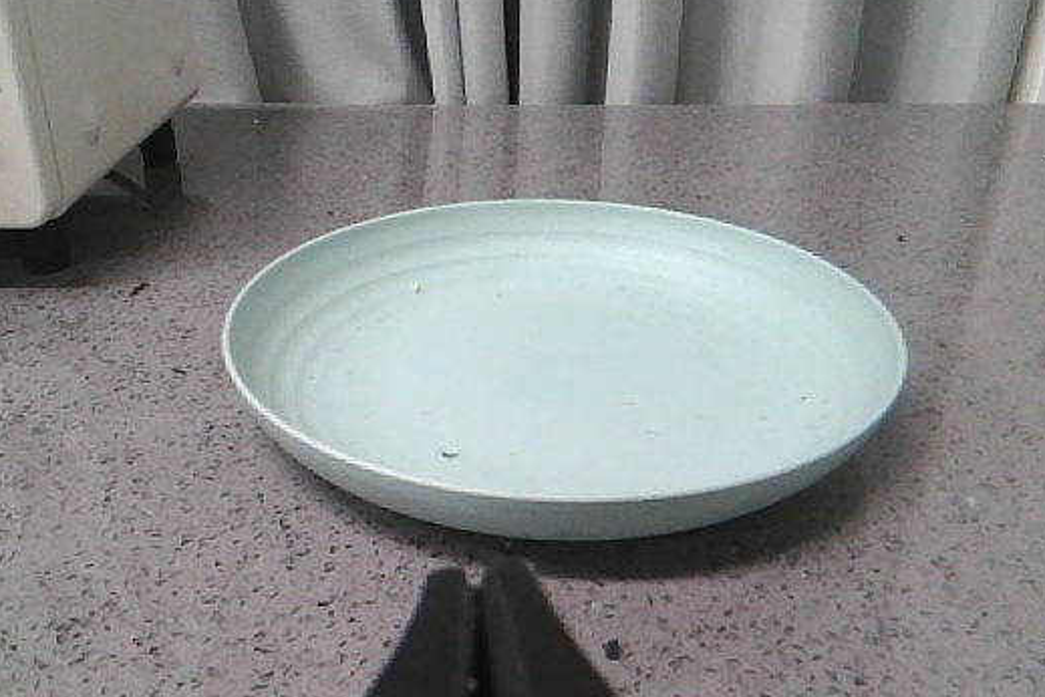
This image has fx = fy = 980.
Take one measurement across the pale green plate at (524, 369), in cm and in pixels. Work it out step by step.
Actual size ≈ 18.4 cm
Edges: (228, 369), (905, 369)
Apparent size = 905 − 228 = 677 px
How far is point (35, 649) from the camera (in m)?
0.215
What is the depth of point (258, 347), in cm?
30.3
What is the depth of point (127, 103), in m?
0.428
